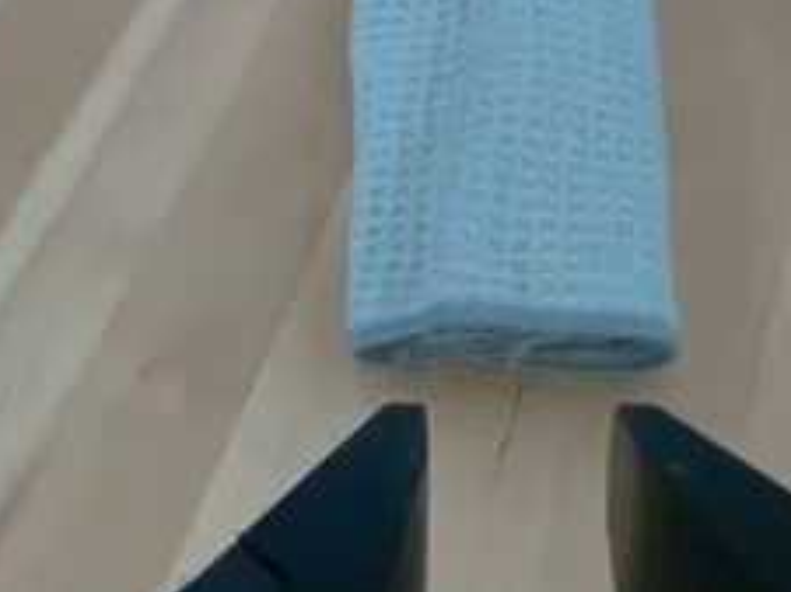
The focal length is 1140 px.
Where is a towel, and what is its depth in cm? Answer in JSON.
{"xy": [505, 211], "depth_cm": 33.4}
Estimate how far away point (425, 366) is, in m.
0.34
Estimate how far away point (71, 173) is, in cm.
36.0
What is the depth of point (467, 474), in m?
0.32
